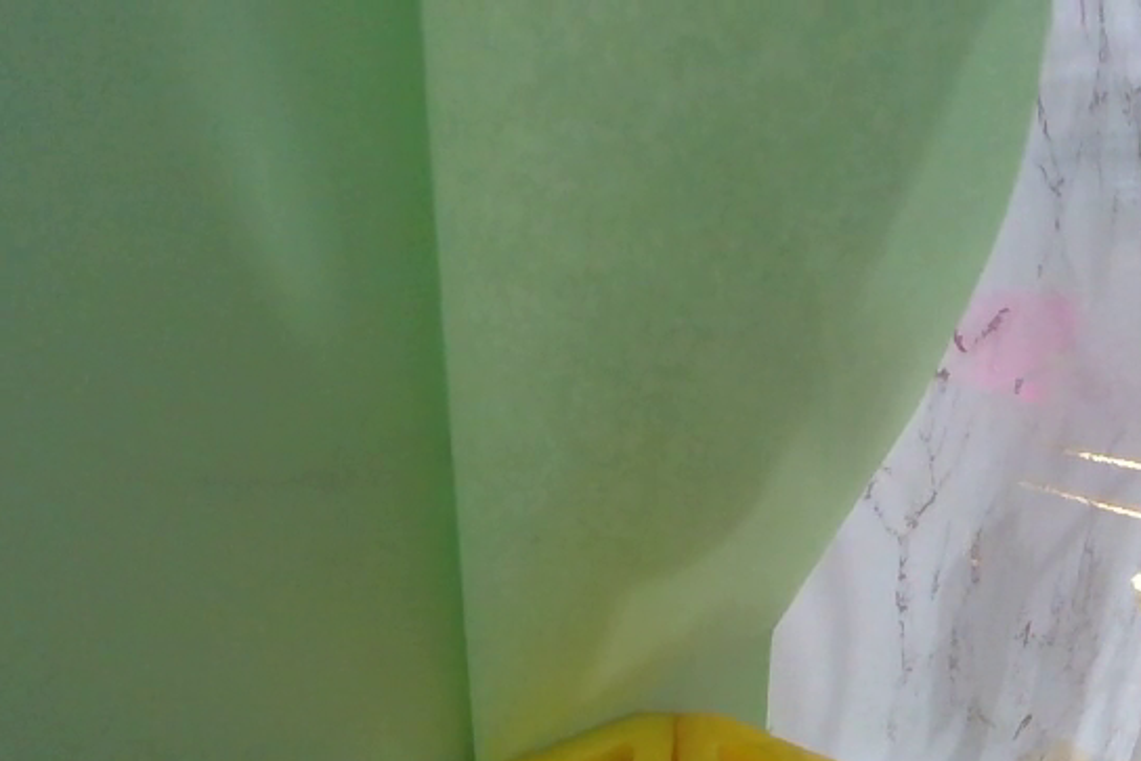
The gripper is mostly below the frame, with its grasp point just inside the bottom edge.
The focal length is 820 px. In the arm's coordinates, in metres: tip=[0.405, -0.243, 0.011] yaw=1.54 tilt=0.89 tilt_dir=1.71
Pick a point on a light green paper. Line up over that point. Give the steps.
Light green paper: pixel (718, 214)
Spot straight below the gripper: (654, 744)
Offset right in the image ≈ 0.016 m
Offset up in the image ≈ 0.059 m
Image right, in the arm's axes = (cos(yaw), sin(yaw)) = (cos(1.54), sin(1.54)) = (0.031, 1.000)
Image up, in the arm's axes = (-sin(yaw), cos(yaw)) = (-1.000, 0.031)
Move = offset right · image right + offset up · image up = 0.016 · (0.031, 1.000) + 0.059 · (-1.000, 0.031) = (-0.059, 0.018) m
Target = tip + move = (0.405, -0.243) + (-0.059, 0.018) = (0.346, -0.225) m
Length of the move = √((-0.059)² + 0.018²) = 0.062 m
Lined up before the move (within 0.02 m)? 0.062 ≥ 0.02, so no
